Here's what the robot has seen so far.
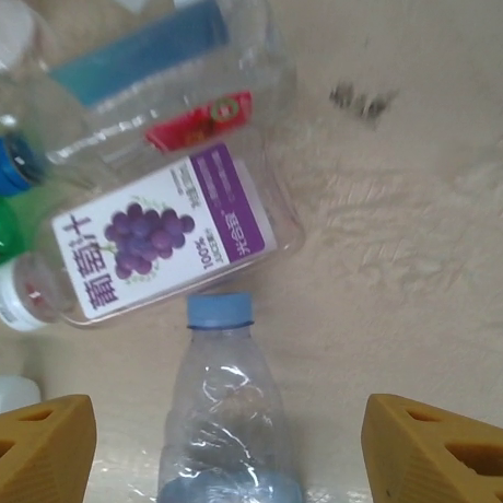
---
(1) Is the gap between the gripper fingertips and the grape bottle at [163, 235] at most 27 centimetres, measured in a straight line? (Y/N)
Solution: Y
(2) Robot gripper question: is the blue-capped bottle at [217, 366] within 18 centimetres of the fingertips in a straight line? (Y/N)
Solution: Y
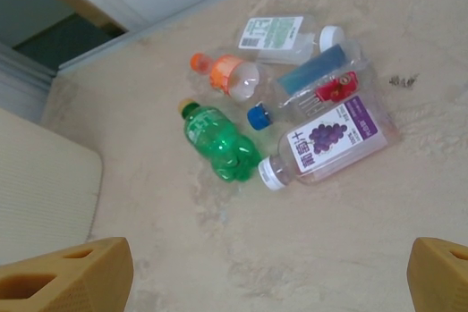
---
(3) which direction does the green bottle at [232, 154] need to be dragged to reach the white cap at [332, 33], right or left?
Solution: right
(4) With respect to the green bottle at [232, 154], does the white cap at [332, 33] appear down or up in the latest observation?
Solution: up
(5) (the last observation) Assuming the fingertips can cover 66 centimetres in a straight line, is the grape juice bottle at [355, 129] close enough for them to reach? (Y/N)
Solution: Y
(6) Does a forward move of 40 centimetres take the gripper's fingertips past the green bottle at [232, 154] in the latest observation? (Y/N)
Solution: Y
